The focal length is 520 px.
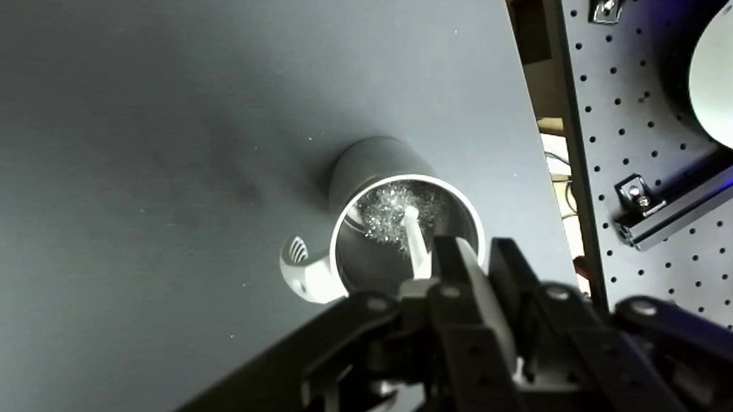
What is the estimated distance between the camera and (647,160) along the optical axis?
510 mm

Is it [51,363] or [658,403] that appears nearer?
[658,403]

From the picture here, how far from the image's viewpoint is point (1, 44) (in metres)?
0.467

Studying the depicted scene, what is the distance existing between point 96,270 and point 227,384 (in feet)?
1.567

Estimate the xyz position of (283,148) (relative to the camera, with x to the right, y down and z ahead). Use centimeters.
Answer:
(-7.8, -5.5, 49.4)

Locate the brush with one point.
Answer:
[416,240]

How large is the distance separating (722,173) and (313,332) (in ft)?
1.703

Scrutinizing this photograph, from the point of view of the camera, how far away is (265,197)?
0.503m

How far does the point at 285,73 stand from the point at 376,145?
0.109m

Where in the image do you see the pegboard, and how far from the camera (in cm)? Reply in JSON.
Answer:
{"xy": [720, 262], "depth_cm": 53.6}

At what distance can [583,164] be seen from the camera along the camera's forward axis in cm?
51.2

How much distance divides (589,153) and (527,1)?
177 mm

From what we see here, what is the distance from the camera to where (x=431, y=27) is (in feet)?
1.574

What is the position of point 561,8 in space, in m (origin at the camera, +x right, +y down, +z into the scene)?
(0.181, -0.183, 0.479)

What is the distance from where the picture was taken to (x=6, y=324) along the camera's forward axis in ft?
1.689

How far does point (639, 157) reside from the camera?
50.9 cm

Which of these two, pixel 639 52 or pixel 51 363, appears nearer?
pixel 639 52

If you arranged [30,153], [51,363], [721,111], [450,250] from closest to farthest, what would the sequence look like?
[450,250], [721,111], [30,153], [51,363]

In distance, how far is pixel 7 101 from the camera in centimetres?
47.6
